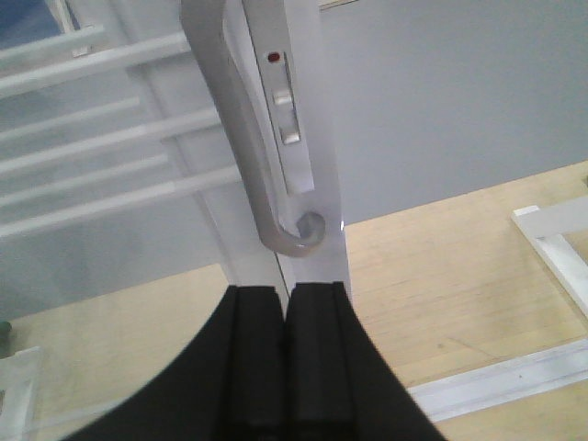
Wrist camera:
camera proximity point (433,97) vs point (478,28): point (433,97)
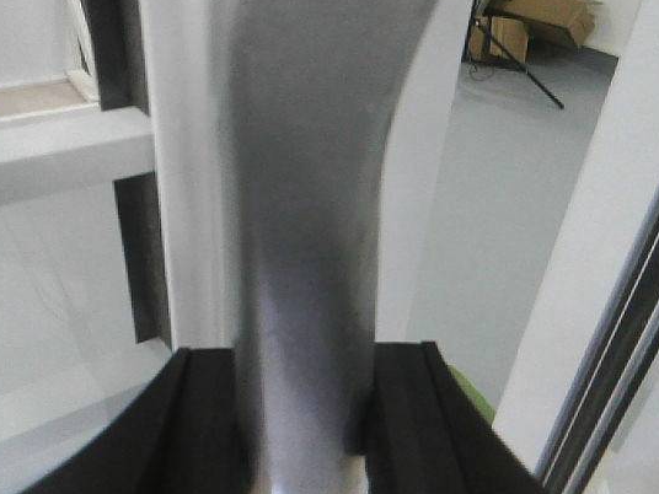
camera proximity point (542,297) vs point (273,129): point (273,129)
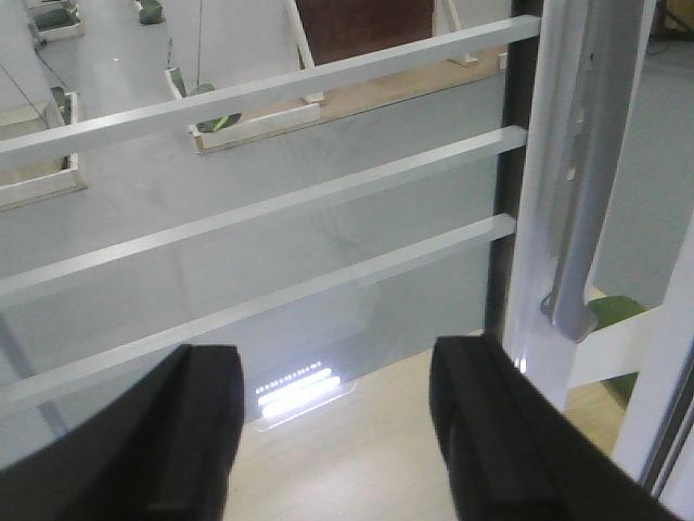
camera proximity point (162,98) vs point (336,367): point (162,98)
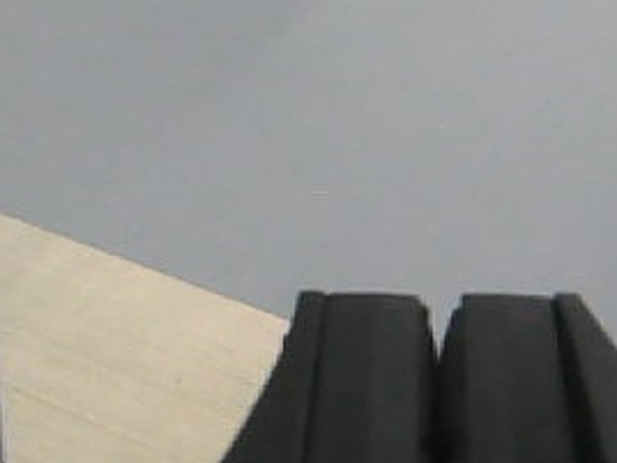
camera proximity point (194,420) vs point (245,137): point (194,420)
